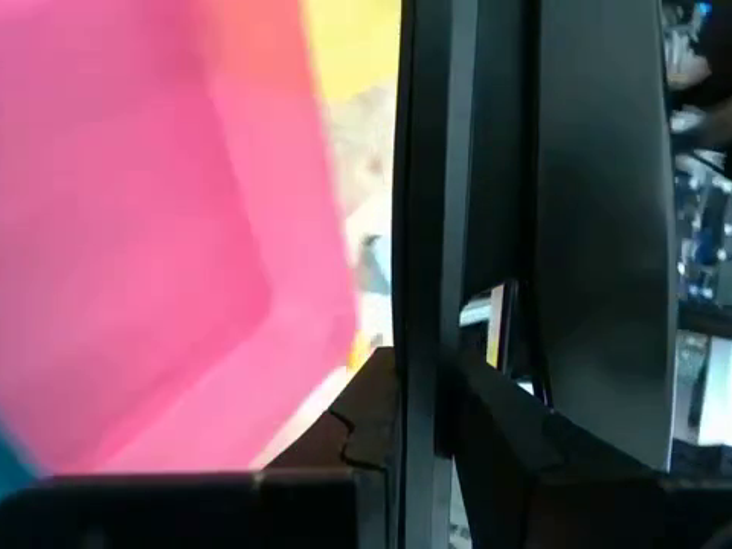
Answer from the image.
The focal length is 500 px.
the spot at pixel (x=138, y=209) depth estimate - 256 millimetres.
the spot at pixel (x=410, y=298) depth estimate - 84 millimetres.
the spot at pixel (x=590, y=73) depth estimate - 101 millimetres.
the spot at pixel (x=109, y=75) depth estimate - 229 millimetres.
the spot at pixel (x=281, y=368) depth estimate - 322 millimetres.
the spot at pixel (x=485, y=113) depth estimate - 99 millimetres.
